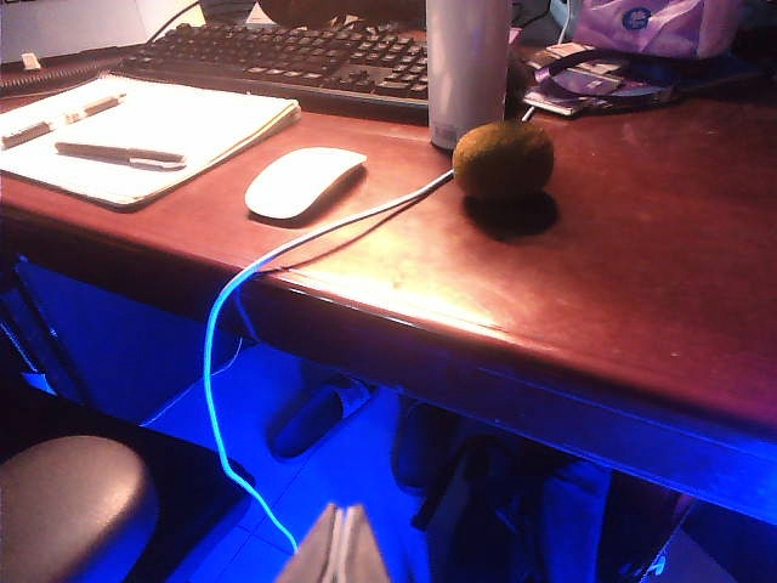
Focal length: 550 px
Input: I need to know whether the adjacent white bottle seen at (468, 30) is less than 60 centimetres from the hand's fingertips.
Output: Yes.
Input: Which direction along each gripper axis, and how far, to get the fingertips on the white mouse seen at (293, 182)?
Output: 7.4 centimetres to the left, 5.0 centimetres down, 33.9 centimetres forward.
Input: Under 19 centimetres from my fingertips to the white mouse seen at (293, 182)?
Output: No.
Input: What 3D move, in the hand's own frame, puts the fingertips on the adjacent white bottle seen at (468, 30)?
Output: 5.7 centimetres to the right, 5.0 centimetres up, 39.6 centimetres forward.
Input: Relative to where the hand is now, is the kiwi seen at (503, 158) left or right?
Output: Right.
